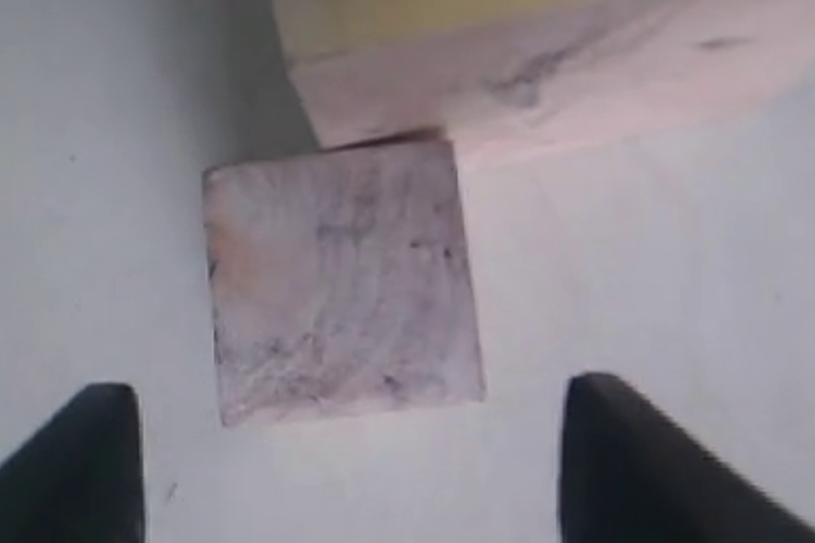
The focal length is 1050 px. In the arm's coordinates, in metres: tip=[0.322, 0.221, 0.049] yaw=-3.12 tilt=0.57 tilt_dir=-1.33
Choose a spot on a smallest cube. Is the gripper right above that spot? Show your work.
Smallest cube: at (339, 264)
Going straight down, the gripper lands at: (392, 427)
Offset right in the picture ≈ -0.005 m
Offset up in the picture ≈ 0.025 m
Picture right, in the arm's axes = (cos(yaw), sin(yaw)) = (cos(-3.12), sin(-3.12)) = (-1.000, -0.022)
Picture up, in the arm's axes = (-sin(yaw), cos(yaw)) = (0.022, -1.000)
Move = offset right · picture right + offset up · picture up = -0.005 · (-1.000, -0.022) + 0.025 · (0.022, -1.000) = (0.006, -0.025) m
Target = tip + move = (0.322, 0.221) + (0.006, -0.025) = (0.328, 0.196) m
Distance to move = √(0.006² + (-0.025)²) = 0.026 m
Lined up (within 0.02 m)? 0.026 ≥ 0.02, so no
